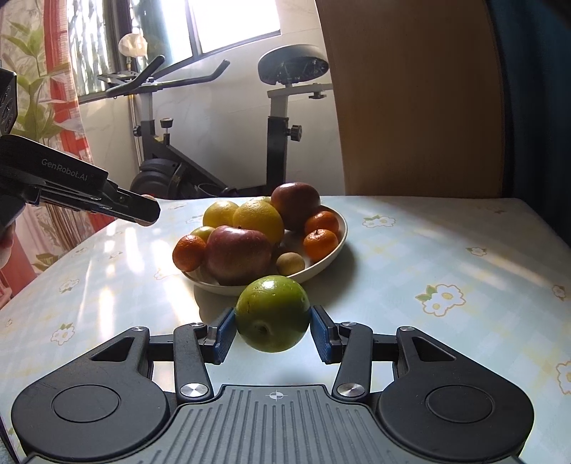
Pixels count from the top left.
- Estimate, in the real 3D scene, the distance from the plate at <321, 266> to the green round fruit at <272, 314>. No need to be exact.
- 13 cm
- Tell me if the green round fruit at <272, 314> would slide into a 2 cm opening without touching the sides. (Y/N)
- N
- Of the two, the green round fruit at <272, 314> and the plate at <321, 266>, which one is farther back?
- the plate
